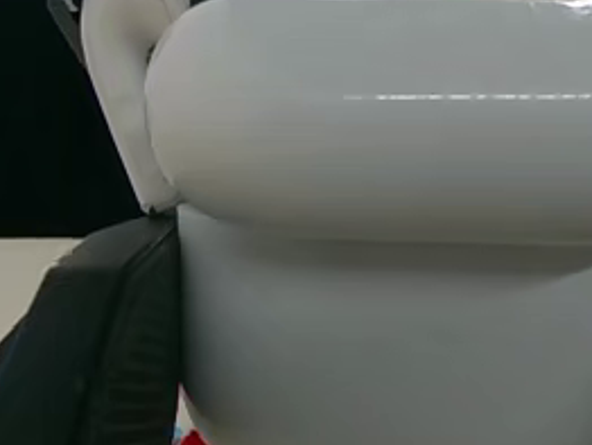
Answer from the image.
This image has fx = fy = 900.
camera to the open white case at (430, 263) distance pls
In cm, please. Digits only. 9
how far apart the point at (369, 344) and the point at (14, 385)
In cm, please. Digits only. 3
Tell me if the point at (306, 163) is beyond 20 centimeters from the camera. No
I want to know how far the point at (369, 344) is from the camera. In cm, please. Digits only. 9
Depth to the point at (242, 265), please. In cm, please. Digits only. 9
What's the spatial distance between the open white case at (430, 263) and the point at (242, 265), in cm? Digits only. 2
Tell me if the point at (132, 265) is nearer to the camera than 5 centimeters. No
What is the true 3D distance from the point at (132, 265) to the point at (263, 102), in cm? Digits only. 2
